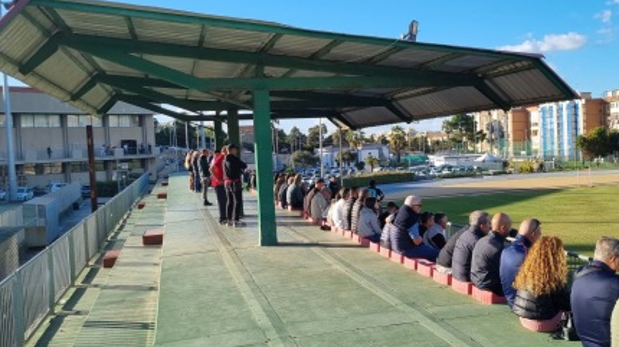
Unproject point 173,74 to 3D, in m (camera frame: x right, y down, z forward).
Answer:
(-2.20, -1.62, 9.34)

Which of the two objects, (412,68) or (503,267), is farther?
(412,68)

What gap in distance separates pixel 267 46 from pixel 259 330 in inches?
220

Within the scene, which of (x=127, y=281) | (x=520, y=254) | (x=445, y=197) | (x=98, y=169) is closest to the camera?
(x=520, y=254)

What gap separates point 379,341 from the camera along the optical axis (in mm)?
5120

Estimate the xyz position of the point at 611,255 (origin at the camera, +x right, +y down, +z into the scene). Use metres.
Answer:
(2.49, 0.68, 4.50)

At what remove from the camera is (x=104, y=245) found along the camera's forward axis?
16.0 metres

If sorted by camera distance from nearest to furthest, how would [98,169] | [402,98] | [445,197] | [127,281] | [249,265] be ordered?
[249,265] < [127,281] < [402,98] < [445,197] < [98,169]

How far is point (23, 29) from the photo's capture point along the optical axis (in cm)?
820

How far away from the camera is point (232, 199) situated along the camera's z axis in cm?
1259

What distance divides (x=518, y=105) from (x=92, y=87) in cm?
989

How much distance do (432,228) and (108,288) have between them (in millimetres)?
5546

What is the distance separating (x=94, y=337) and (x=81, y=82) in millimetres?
8351

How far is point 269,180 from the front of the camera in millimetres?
10421

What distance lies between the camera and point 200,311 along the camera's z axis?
21.1 feet

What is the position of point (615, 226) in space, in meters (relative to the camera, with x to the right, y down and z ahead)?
(10.39, 1.81, 18.47)

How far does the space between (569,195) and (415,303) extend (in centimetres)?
3025

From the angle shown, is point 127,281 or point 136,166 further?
point 136,166

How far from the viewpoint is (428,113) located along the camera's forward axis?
1559 cm

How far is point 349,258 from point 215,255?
227 cm

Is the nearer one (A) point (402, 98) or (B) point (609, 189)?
(A) point (402, 98)

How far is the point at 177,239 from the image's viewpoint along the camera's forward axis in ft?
37.6

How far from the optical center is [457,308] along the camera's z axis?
598 centimetres
